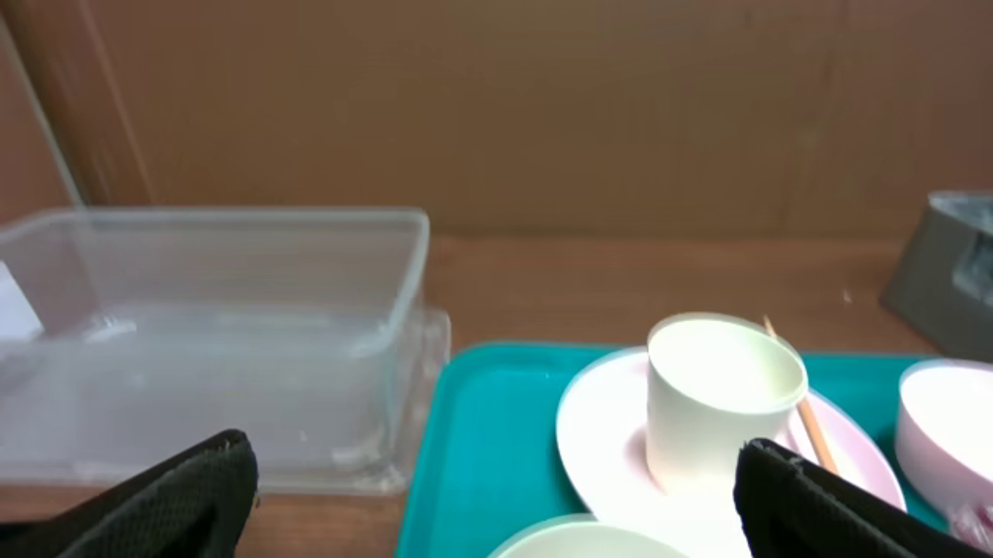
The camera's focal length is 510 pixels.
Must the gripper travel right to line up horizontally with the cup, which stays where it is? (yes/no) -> Yes
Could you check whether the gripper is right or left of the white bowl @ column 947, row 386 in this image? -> Left
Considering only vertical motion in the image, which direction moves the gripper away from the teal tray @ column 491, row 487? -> Up
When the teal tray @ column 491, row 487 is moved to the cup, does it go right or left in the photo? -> Right
